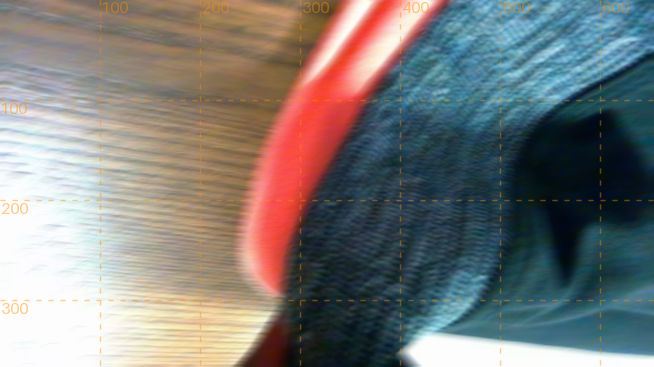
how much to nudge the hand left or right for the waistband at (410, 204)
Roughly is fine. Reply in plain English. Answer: Seen from the wrist camera, the waistband at (410, 204) is offset from the fingertips by 2 centimetres right.
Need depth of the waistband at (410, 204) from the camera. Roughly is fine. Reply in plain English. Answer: The z-distance from the camera to the waistband at (410, 204) is 7 centimetres.
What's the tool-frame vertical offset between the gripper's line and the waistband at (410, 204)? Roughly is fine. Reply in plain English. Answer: The up/down move of the end effector in its own frame that lines it up with the waistband at (410, 204) is 4 centimetres up.
